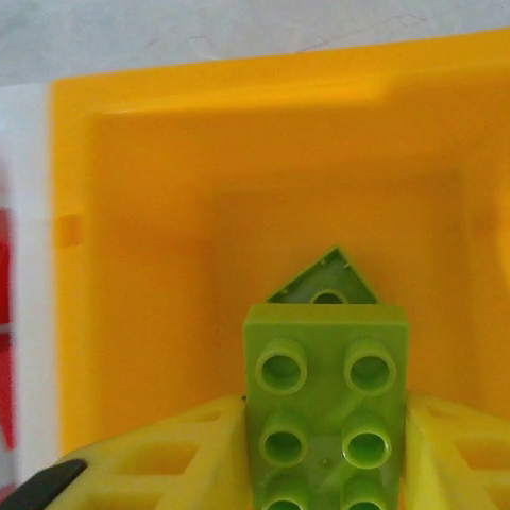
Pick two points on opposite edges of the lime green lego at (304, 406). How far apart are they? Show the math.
True size ≈ 3.1 cm
Opposite edges: (247, 406), (404, 406)
Size in pixels = 404 − 247 = 157 px
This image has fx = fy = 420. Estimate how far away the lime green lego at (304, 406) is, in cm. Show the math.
Distance = focal length × true size / size in pixels = 420 × 3.1 / 157 = 8.3 cm
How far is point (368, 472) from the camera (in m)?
0.08
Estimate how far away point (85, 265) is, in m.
0.09
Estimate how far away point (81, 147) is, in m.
0.09
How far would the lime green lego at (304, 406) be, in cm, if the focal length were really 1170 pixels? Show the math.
Distance = focal length × true size / size in pixels = 1170 × 3.1 / 157 = 23.1 cm
